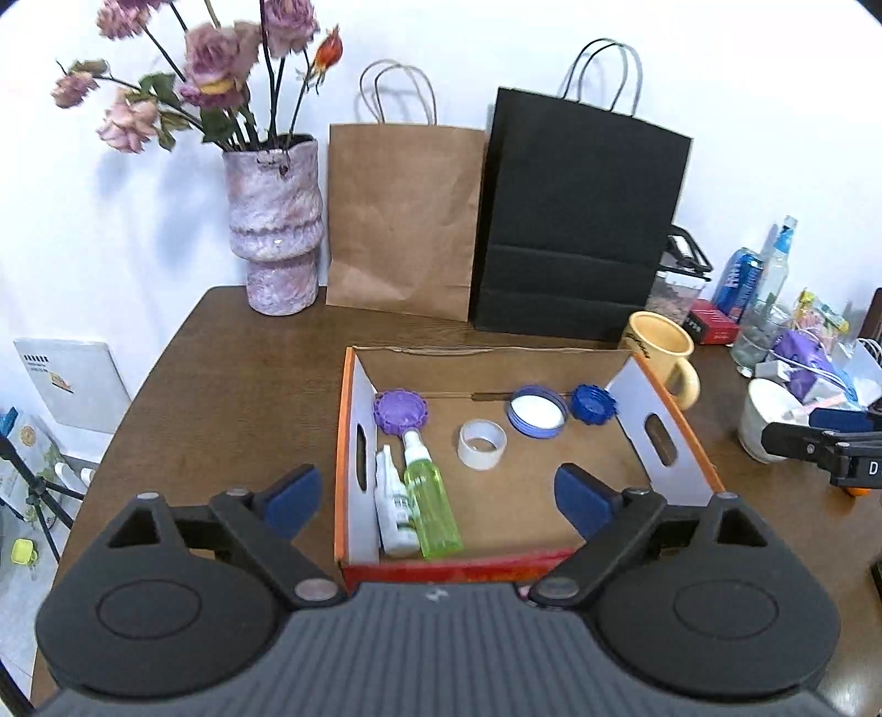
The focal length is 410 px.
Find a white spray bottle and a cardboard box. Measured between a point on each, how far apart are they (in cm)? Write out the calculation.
White spray bottle: pixel (393, 511), depth: about 31.0 cm
Cardboard box: pixel (353, 436), depth: about 33.3 cm
Gap across the image: about 6.6 cm
Depth gap = 33.3 - 31.0 = 2.3 cm
Total distance = sqrt(gap across the image^2 + depth gap^2) = sqrt(6.6^2 + 2.3^2) = 7.0 cm
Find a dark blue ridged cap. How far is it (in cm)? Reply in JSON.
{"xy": [593, 404], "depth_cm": 44.2}
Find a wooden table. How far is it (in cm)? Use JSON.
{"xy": [221, 375], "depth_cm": 44.8}
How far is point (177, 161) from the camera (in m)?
0.486
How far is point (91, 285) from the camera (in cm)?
60.2
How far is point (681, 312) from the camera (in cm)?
57.4
